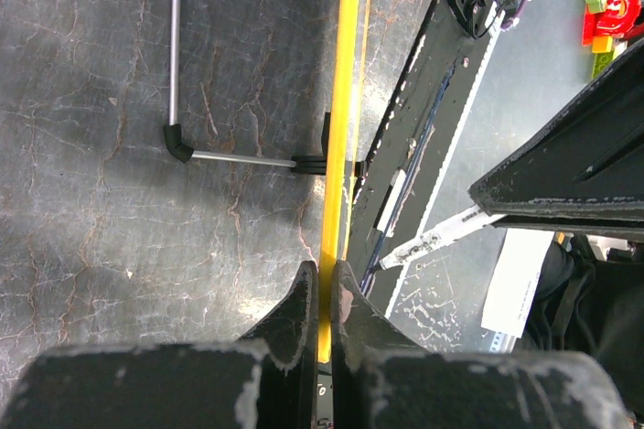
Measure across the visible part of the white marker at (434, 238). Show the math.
Real span ≈ 4.9 cm
Edge pixels: (380, 266), (485, 213)
Span in pixels = √((485 − 380)² + (266 − 213)²) = 118 px
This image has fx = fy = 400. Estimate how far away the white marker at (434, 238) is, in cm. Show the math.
Depth = focal length × real span / span in pixels = 400 × 4.9 / 118 = 16.6 cm
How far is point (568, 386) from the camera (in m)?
0.032
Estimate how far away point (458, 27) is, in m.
0.444
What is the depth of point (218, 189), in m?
0.283
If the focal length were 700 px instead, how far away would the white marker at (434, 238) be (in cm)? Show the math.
Depth = focal length × real span / span in pixels = 700 × 4.9 / 118 = 29.1 cm
